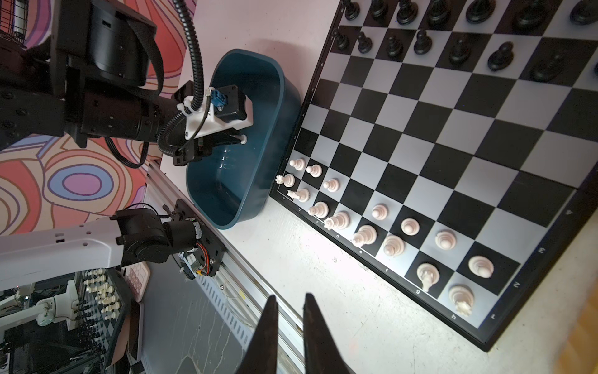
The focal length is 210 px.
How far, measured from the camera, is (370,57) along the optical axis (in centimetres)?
24.8

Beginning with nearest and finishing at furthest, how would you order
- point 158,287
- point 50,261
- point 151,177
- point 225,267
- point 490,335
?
point 490,335 → point 50,261 → point 225,267 → point 158,287 → point 151,177

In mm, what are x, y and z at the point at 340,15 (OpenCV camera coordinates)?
(69, -206, 271)

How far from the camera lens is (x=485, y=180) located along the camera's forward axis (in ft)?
0.608

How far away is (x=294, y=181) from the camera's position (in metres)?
0.303

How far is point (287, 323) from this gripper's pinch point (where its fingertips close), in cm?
27.4

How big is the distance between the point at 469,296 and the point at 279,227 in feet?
0.771

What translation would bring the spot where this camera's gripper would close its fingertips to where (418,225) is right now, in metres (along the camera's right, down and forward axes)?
(0.132, -0.013, 0.115)

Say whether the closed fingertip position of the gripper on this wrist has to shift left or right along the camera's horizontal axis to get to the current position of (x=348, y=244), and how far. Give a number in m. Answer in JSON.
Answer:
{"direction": "right", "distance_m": 0.076}

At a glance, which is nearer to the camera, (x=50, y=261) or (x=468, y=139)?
(x=468, y=139)

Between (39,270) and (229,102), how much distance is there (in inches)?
12.65

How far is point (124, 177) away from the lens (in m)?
0.604

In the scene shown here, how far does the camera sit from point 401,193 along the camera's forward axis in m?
0.224

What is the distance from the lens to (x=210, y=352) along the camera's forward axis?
427 mm

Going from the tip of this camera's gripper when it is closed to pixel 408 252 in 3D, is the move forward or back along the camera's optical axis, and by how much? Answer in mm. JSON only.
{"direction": "forward", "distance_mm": 124}

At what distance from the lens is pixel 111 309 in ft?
1.888

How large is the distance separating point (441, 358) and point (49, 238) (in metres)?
0.498

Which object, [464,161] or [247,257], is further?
[247,257]

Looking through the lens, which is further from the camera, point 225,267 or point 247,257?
point 225,267

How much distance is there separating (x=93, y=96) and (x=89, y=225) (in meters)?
0.219

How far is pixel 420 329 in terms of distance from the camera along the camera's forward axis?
0.224m

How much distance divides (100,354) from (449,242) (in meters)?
0.956

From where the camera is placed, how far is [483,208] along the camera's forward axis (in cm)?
18.6

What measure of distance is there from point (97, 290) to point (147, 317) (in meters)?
0.175

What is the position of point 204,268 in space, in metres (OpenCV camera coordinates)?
(-0.172, 0.159, 0.435)

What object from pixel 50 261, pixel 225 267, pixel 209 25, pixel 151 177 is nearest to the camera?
pixel 50 261

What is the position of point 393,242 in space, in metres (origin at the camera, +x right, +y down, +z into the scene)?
(0.109, 0.054, 0.215)
